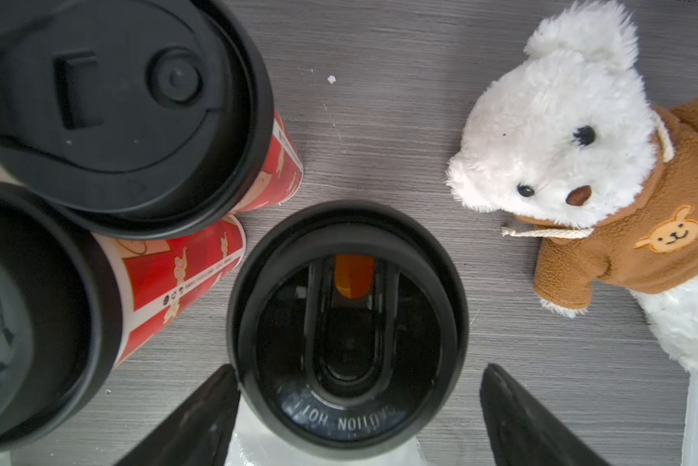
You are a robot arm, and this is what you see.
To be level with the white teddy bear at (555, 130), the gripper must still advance 12.4 cm.
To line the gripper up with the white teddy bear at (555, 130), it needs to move 12.2 cm to the right.
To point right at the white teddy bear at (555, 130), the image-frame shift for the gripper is up.
